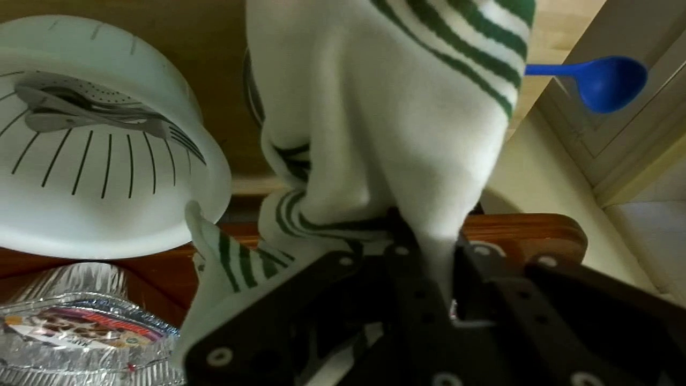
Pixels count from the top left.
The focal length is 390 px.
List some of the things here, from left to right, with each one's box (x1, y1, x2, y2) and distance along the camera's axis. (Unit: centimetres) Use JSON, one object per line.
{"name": "white plastic colander", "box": [0, 15, 230, 259], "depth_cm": 44.8}
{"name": "metal fork", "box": [15, 85, 206, 165], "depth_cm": 42.3}
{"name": "blue plastic spoon", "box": [525, 56, 647, 113], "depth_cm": 54.4}

